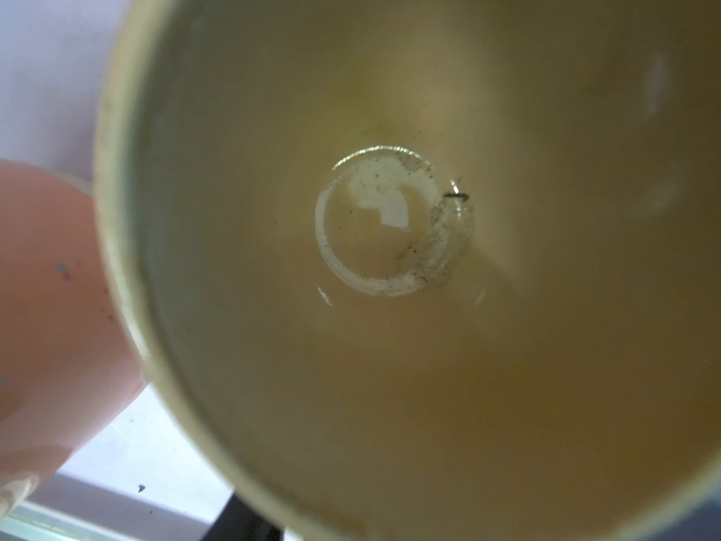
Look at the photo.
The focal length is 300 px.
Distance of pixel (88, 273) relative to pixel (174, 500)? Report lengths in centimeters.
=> 12.1 cm.
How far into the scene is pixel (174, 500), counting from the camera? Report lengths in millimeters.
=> 136 mm.
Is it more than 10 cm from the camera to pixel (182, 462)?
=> Yes.
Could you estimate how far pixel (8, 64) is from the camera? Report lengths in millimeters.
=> 107 mm.
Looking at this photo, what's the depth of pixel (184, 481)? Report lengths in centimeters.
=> 13.5 cm.
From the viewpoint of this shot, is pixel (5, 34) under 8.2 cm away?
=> No.
